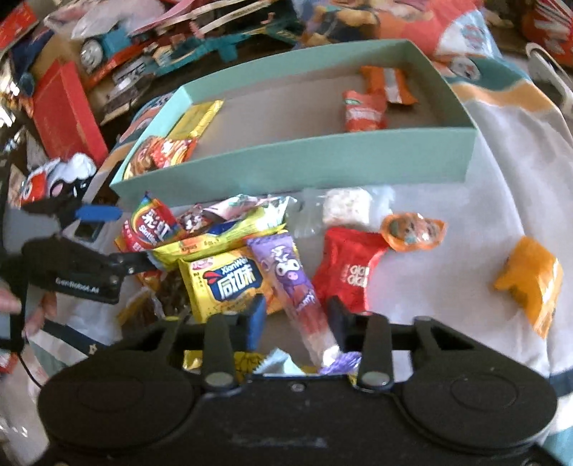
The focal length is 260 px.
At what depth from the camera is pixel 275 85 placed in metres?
0.375

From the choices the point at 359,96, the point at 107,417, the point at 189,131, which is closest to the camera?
the point at 107,417

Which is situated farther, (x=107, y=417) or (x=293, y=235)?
(x=293, y=235)

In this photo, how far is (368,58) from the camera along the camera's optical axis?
32.0 cm

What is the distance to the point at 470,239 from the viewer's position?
17.7cm

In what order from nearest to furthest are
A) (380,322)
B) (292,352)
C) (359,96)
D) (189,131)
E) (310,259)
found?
(380,322), (292,352), (310,259), (359,96), (189,131)

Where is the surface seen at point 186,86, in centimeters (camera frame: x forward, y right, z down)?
(38.2, -19.1, -26.0)

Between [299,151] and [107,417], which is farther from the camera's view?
[299,151]

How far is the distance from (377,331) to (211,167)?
204 mm

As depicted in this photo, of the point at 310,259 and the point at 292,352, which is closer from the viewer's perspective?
the point at 292,352

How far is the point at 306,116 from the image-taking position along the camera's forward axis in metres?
0.308

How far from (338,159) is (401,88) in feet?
0.514

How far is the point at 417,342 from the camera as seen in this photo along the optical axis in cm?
7.4

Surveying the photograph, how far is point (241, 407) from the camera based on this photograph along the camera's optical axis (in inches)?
1.84

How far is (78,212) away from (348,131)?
0.293m

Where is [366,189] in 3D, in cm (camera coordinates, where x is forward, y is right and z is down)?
(21.1, 5.7, -3.8)

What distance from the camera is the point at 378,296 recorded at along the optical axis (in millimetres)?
176

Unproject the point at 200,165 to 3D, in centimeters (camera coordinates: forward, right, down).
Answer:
(22.7, -8.8, -6.5)

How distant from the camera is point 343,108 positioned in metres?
0.299

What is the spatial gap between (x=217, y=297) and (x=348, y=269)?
0.090 meters

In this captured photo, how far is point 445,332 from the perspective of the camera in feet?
0.239

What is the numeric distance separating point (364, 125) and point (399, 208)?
0.313 feet

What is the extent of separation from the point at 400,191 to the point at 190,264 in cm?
18.0
